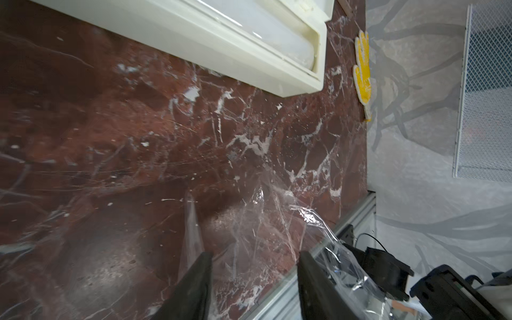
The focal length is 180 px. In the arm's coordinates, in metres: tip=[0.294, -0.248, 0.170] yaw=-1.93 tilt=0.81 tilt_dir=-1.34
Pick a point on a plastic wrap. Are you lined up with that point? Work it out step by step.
Plastic wrap: pixel (269, 227)
Spot straight below the gripper: (169, 199)
Offset right in the image ≈ 0.167 m
Offset up in the image ≈ -0.077 m
Image right, in the arm's axes = (cos(yaw), sin(yaw)) = (cos(-1.93), sin(-1.93)) = (-0.352, -0.936)
Image up, in the arm's axes = (-sin(yaw), cos(yaw)) = (0.936, -0.352)
Move = offset right × image right + offset up × image up = 0.167 × (-0.352, -0.936) + (-0.077) × (0.936, -0.352) = (-0.131, -0.129) m
Target = tip + move = (0.294, -0.248) + (-0.131, -0.129) = (0.163, -0.377) m
Distance to move = √((-0.131)² + (-0.129)²) = 0.184 m
Lined up (within 0.02 m)? 0.184 ≥ 0.02, so no
